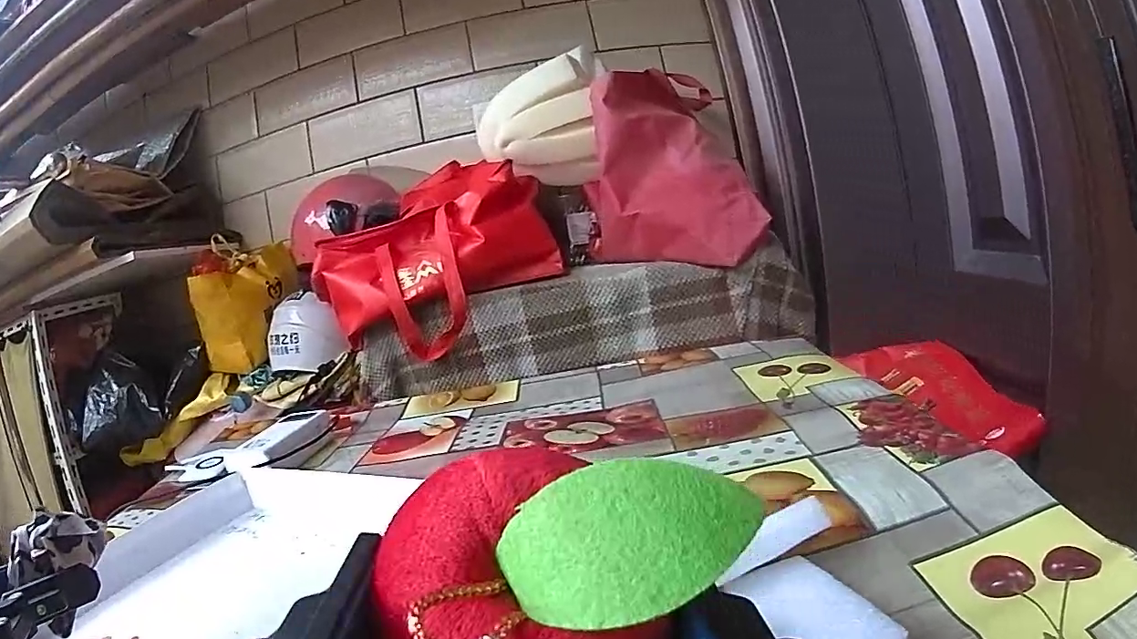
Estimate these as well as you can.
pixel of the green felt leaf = (618,546)
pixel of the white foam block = (811,611)
